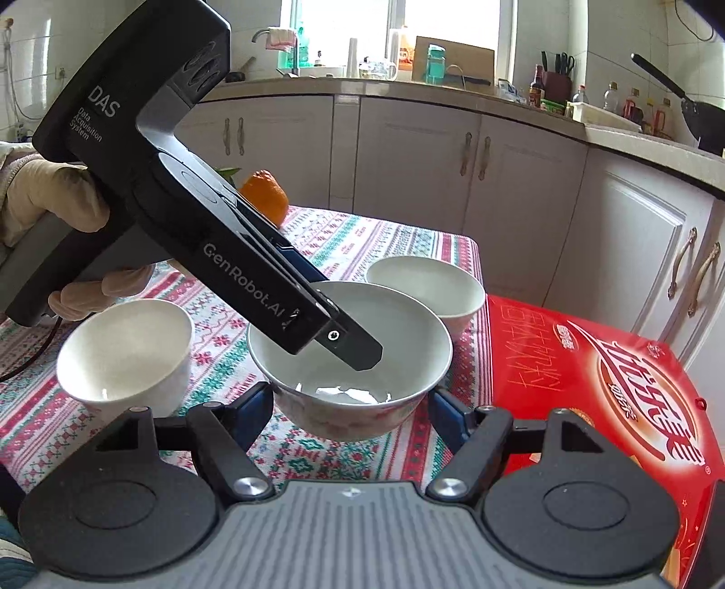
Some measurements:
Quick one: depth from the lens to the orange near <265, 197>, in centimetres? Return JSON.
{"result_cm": 46.8}

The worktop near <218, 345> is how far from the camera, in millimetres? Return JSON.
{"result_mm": 288}

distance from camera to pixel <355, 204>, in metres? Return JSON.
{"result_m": 1.122}

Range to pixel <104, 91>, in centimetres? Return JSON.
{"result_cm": 7.4}

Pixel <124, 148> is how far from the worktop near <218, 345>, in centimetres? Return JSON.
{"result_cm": 22.4}

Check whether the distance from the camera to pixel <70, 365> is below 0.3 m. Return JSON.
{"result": true}

